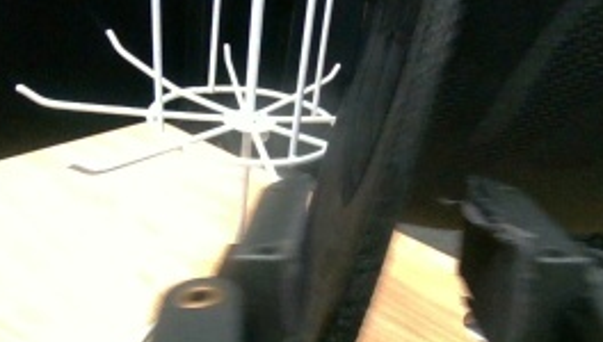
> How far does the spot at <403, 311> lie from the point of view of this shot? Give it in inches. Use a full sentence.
Seen from the camera, the spot at <403, 311> lies at a depth of 17.7 inches.
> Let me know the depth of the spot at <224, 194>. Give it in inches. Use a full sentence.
Relative to the camera, the spot at <224, 194> sits at a depth of 23.5 inches.
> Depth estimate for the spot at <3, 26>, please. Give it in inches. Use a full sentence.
Looking through the camera, the spot at <3, 26> is about 41.3 inches away.
